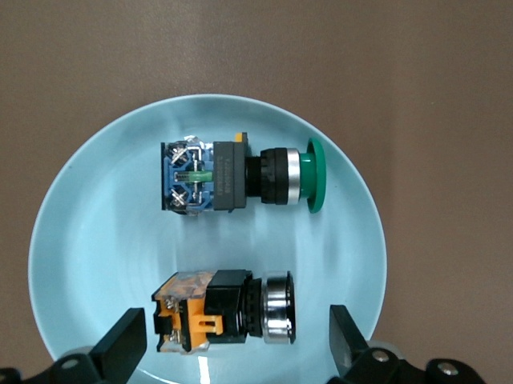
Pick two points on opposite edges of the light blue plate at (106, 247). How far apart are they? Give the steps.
Physical size ≈ 17.8 cm
Opposite edges: (31, 239), (383, 239)
Apparent size = 383 - 31 = 352 px
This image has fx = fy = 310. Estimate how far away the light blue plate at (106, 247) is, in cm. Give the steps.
Depth = focal length * physical size / apparent size = 310 * 17.8 / 352 = 15.7 cm
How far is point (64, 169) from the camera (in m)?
0.150
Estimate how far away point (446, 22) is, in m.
0.178
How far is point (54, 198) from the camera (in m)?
0.153
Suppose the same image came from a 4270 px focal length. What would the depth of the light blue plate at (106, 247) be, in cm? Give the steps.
Depth = focal length * physical size / apparent size = 4270 * 17.8 / 352 = 215.9 cm
